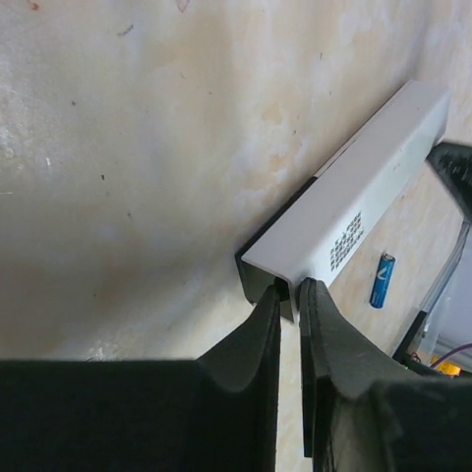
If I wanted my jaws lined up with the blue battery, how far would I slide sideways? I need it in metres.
0.069 m right
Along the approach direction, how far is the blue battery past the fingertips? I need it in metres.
~0.108 m
